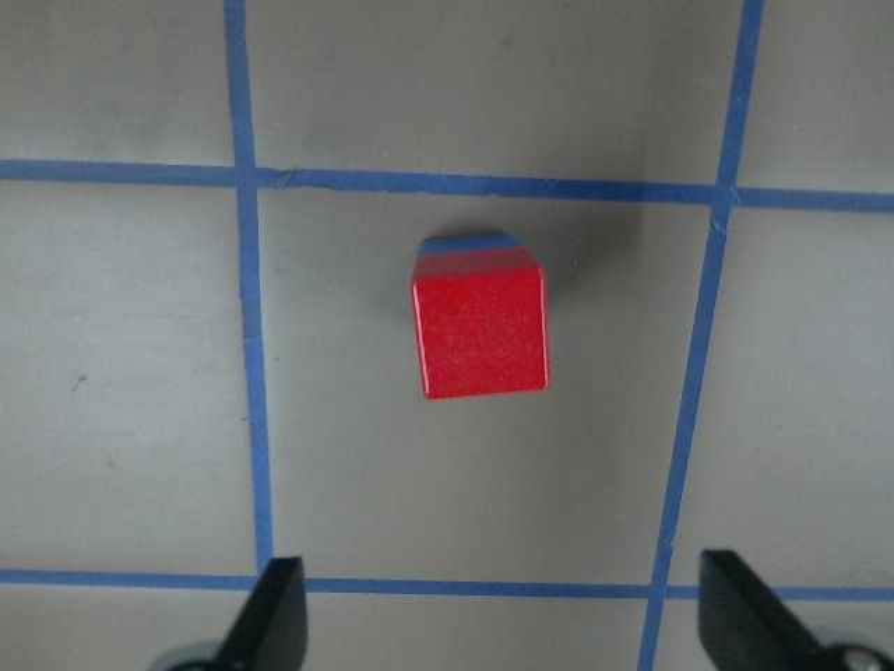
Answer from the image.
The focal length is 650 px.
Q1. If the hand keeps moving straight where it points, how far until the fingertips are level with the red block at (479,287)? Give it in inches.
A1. Around 3.5 in forward.

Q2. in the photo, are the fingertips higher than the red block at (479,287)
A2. No.

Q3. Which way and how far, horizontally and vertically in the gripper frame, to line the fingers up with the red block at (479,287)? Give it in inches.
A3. It's 0.1 in left and 2.7 in up.

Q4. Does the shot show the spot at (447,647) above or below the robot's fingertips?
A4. In the shot, the spot at (447,647) is below the robot's fingertips.

